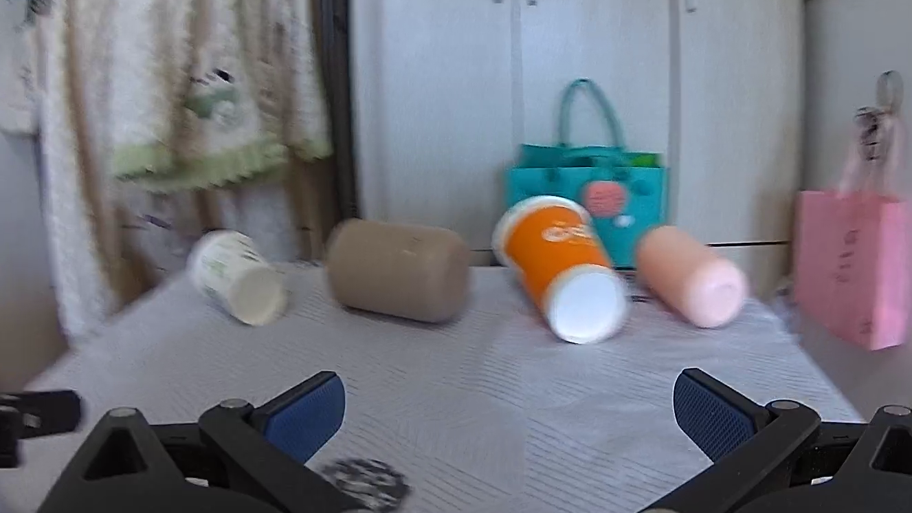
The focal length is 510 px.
**Question:** Which direction, right or left, would a robot push the pink cup at pixel [691, 276] to get it to the tan cup at pixel [398, 278]?
[A] left
[B] right
**Answer:** A

**Question:** Would the robot find the pink cup at pixel [691, 276] too wide for its fingers, which open to 3 cm?
[A] No
[B] Yes
**Answer:** B

**Question:** Is the gripper opening of 17 cm too narrow to fit around the orange paper cup at pixel [562, 265]?
[A] No
[B] Yes
**Answer:** A

